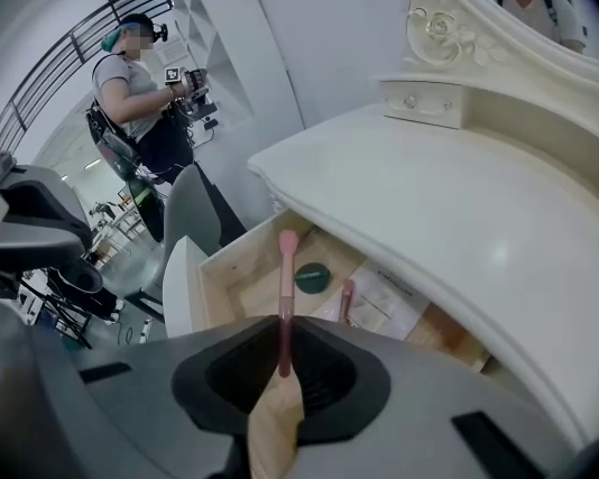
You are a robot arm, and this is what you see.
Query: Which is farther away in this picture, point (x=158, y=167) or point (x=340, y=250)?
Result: point (x=158, y=167)
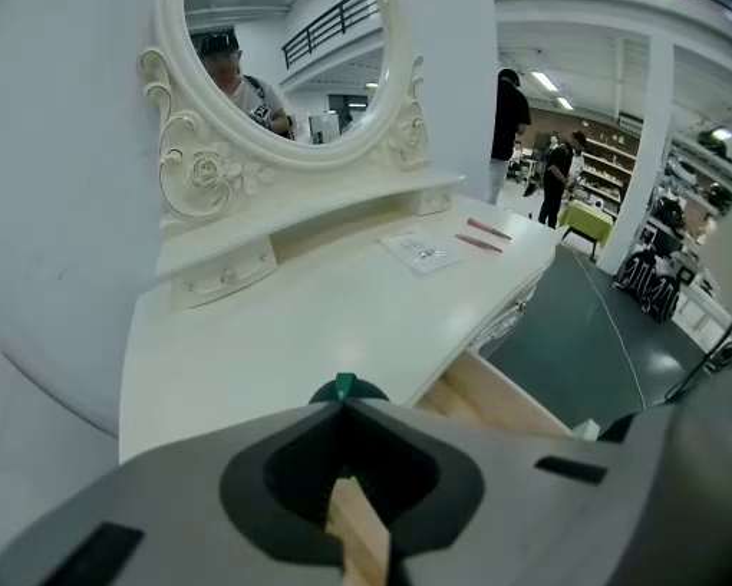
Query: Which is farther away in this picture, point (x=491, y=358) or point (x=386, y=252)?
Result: point (x=491, y=358)
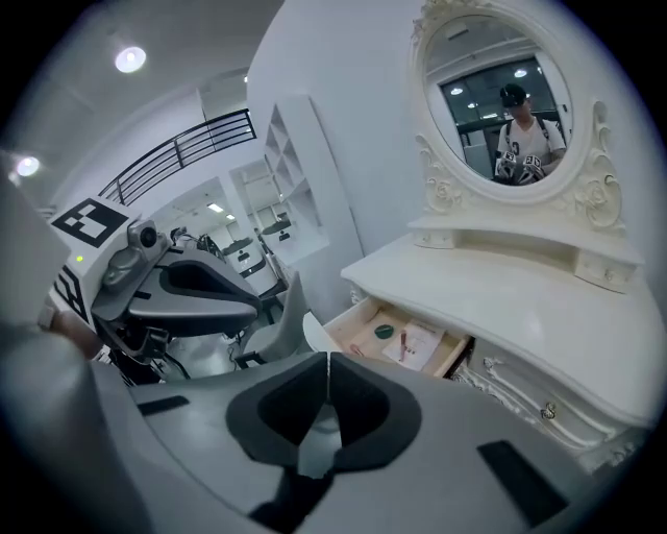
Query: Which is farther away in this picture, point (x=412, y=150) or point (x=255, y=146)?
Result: point (x=255, y=146)
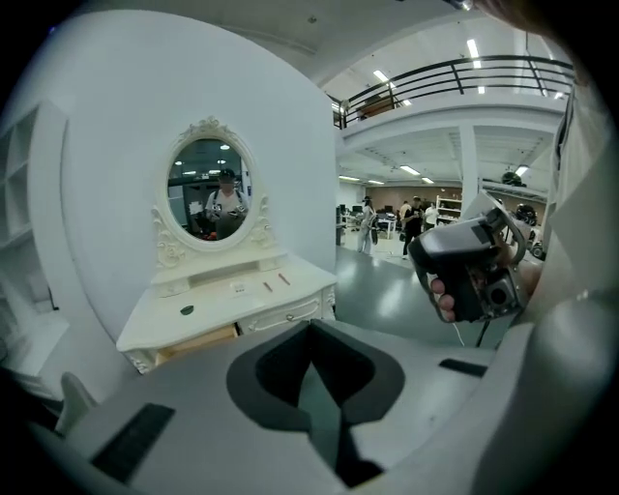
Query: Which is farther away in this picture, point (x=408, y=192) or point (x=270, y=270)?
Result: point (x=408, y=192)
